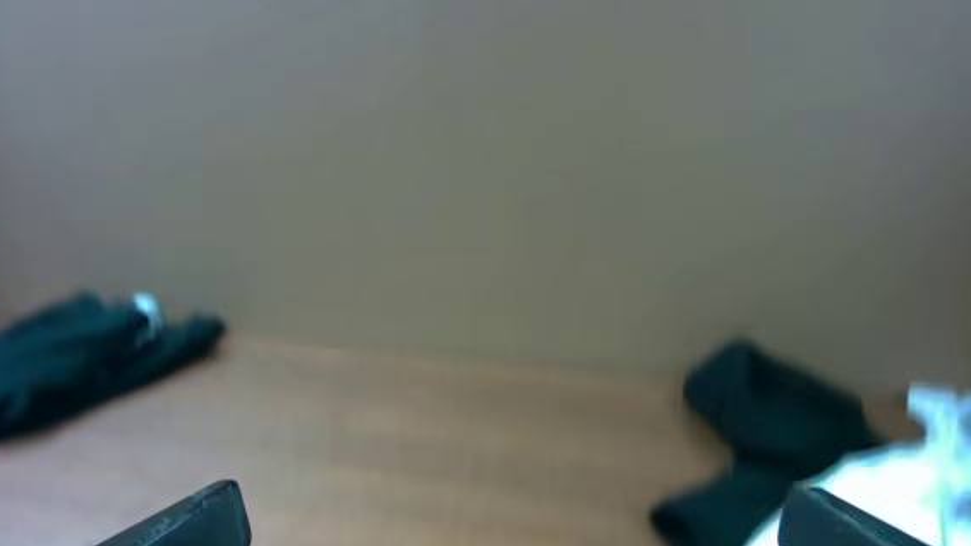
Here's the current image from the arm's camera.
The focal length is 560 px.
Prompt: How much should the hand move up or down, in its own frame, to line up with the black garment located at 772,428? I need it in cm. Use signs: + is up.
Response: -21.5

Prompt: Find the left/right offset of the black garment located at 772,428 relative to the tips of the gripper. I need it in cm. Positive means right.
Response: 20.5

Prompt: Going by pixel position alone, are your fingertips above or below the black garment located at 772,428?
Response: below

